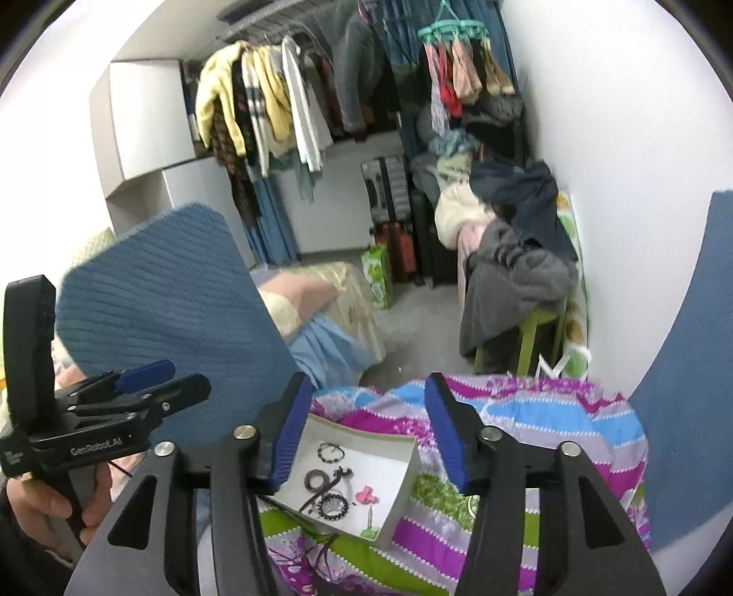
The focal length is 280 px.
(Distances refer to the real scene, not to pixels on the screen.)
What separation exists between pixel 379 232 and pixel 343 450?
1.466m

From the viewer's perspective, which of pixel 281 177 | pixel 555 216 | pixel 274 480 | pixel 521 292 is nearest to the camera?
pixel 274 480

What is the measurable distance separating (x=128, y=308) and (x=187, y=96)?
2505mm

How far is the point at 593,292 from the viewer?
722mm

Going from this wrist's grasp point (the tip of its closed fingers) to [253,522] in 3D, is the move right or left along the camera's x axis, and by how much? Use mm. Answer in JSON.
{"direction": "left", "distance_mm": 25}

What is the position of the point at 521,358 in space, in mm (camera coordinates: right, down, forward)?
(512, 172, 808)

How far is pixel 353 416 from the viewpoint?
569 mm

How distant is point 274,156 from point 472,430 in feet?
5.399

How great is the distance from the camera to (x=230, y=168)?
1300 mm

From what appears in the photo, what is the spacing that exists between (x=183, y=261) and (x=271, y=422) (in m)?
0.398

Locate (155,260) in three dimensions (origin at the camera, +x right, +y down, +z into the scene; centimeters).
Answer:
(-30.2, -6.6, 32.4)

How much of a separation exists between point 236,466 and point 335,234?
256.7cm

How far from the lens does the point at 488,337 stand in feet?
3.019

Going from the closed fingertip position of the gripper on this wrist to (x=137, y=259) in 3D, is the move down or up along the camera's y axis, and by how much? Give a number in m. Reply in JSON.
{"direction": "up", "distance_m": 0.101}

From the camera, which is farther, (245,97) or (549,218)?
(245,97)

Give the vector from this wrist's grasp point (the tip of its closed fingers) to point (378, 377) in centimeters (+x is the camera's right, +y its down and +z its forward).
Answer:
(6.5, 29.2, 113.9)

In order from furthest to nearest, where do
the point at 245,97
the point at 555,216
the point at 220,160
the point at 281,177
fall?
1. the point at 281,177
2. the point at 220,160
3. the point at 245,97
4. the point at 555,216

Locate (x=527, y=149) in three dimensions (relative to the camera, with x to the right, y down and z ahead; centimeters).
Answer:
(89.9, -86.5, 118.8)

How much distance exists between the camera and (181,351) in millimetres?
356

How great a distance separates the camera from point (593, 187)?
2.021 feet

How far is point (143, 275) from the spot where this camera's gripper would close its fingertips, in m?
0.366

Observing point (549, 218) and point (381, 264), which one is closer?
point (549, 218)

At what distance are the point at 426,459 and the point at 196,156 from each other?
259.9 cm

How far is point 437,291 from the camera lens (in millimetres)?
1782

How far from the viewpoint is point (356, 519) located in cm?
38.2

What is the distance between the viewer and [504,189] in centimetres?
96.8

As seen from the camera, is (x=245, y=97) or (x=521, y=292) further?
(x=245, y=97)
